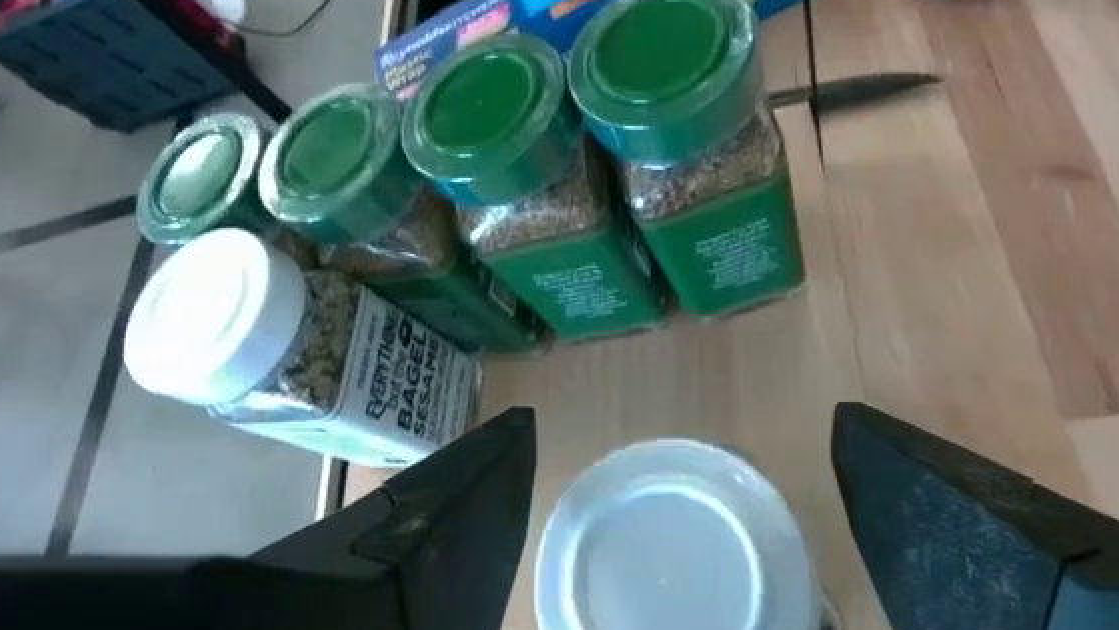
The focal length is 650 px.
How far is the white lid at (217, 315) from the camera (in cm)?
15.3
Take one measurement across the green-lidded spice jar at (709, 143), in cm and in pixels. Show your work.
Actual size ~ 3.9 cm
Edges: (622, 162), (778, 128)
Size in pixels = sqrt((778 - 622)**2 + (162 - 128)**2) = 160 px
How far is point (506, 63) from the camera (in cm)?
15.7
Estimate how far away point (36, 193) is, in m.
2.13
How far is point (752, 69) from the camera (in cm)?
14.3
